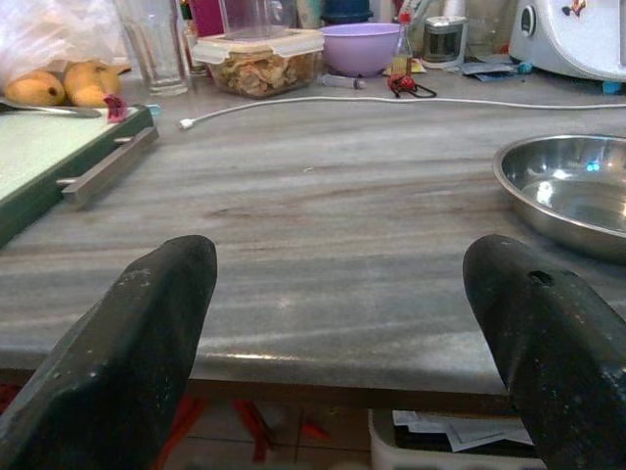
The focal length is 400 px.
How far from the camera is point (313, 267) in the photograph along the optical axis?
0.21m

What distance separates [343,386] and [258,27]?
53.4cm

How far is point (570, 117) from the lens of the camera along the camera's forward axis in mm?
395

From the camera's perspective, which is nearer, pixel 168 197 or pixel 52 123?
pixel 168 197

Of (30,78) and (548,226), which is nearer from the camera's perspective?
(548,226)

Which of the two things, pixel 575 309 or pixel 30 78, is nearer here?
pixel 575 309

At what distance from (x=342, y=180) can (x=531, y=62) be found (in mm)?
410

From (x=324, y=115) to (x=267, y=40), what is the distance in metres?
0.13

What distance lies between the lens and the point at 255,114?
46.1 centimetres

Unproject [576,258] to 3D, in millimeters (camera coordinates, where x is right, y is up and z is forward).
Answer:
(136, -12, 206)

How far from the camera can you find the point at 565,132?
1.178 feet

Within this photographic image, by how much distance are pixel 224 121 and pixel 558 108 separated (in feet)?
1.18

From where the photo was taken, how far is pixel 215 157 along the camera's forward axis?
1.163 ft

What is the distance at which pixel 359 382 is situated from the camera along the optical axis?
16.6cm

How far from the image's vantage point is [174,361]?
0.248 feet

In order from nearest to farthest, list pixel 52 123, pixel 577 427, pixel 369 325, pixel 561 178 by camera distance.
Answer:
pixel 577 427 < pixel 369 325 < pixel 561 178 < pixel 52 123

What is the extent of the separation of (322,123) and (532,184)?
221 millimetres

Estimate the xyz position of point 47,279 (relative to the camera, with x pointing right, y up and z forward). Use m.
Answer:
(-0.149, -0.025, 0.219)

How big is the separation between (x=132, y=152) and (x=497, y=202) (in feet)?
0.98

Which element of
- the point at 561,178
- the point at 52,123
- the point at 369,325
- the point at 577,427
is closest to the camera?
the point at 577,427

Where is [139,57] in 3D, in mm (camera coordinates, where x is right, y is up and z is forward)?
(-244, 245, 545)

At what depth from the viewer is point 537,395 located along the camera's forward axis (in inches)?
2.80

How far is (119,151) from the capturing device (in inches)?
13.30
